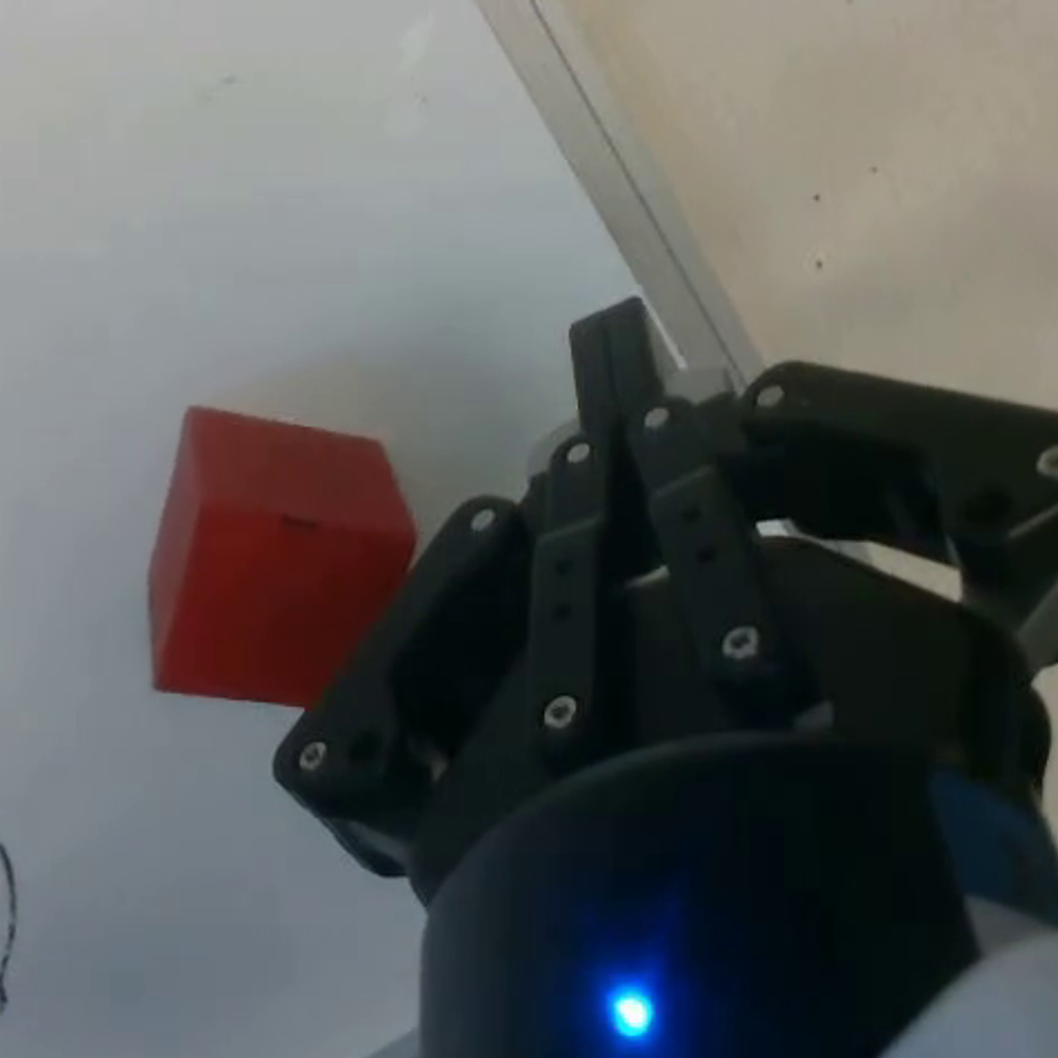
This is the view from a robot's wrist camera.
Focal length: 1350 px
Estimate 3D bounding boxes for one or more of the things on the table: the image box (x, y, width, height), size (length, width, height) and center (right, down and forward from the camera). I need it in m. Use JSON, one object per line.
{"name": "red cube", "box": [149, 407, 267, 300], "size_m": [0.049, 0.049, 0.054], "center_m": [-0.062, 0.004, 0.316]}

